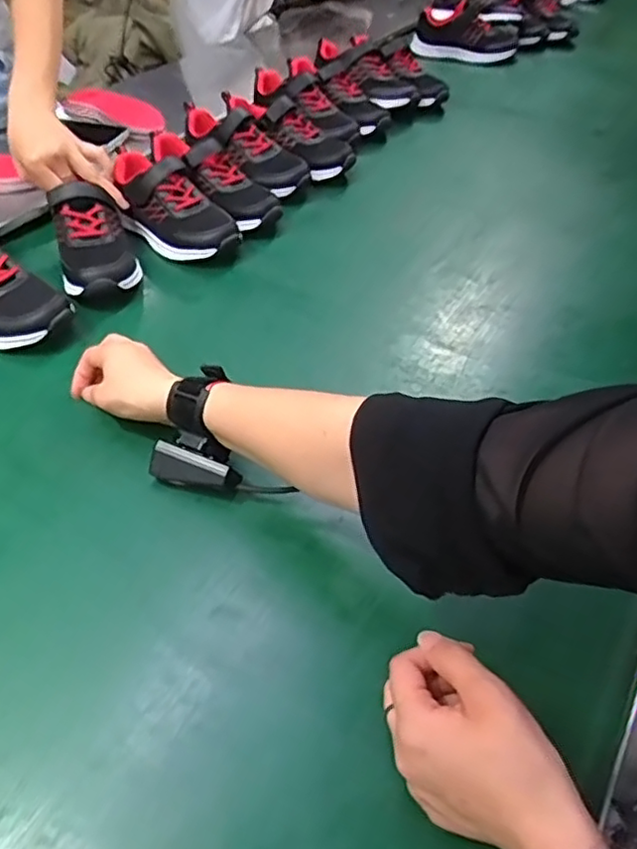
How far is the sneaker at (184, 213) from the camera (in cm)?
77.8
